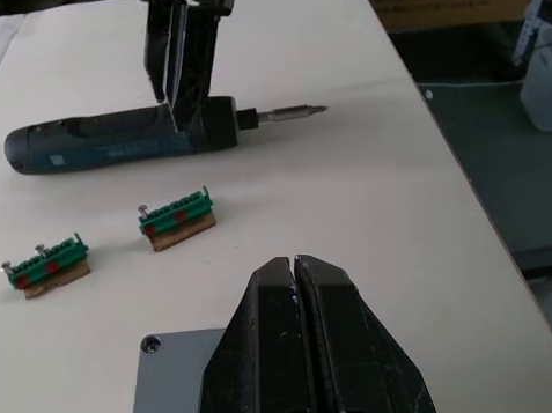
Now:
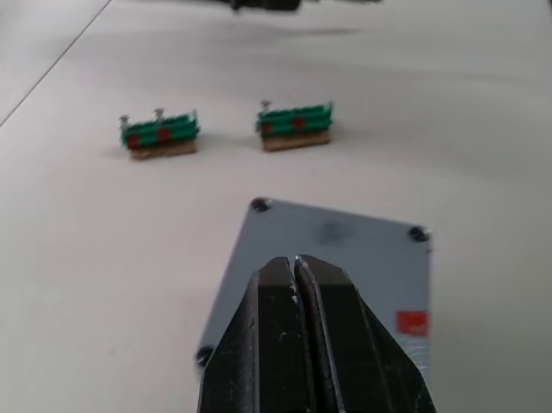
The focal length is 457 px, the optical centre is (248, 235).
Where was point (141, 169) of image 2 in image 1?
[36, 306]
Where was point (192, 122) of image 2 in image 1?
[78, 243]
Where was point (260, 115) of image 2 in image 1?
[141, 219]
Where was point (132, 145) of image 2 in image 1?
[23, 285]
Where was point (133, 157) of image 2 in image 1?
[27, 296]
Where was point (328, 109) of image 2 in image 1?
[204, 193]
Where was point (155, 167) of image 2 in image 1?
[52, 301]
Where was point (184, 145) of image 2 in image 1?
[77, 268]
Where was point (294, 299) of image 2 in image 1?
on the gripper
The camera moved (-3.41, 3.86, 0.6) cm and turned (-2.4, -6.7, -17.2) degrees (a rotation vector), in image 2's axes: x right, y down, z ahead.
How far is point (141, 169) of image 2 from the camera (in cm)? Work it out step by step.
Match in image 1: (36, 306)
Lens distortion: small
With the camera's turn undone = (36, 306) rotated by (2.4, 6.7, 17.2) degrees = (90, 229)
Parallax in y = 229 - 169 = 60 px
Pixels from centre = 229 - 235 = -6 px
Depth = (focal length * move down - pixels from centre * move ahead) / parallax = (457 * 3.86 - (-6) * 0.6) / 60 = (1764.02 - (-3.6)) / 60 = 1767.62 / 60 = 29.5 cm
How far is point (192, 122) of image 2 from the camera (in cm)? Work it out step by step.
Match in image 1: (78, 243)
Lens distortion: small
With the camera's turn undone = (78, 243) rotated by (2.4, 6.7, 17.2) degrees = (143, 183)
Parallax in y = 183 - 122 = 61 px
Pixels from centre = 183 - 235 = -52 px
Depth = (focal length * move down - pixels from centre * move ahead) / parallax = (457 * 3.86 - (-52) * 0.6) / 61 = (1764.02 - (-31.2)) / 61 = 1795.22 / 61 = 29.4 cm
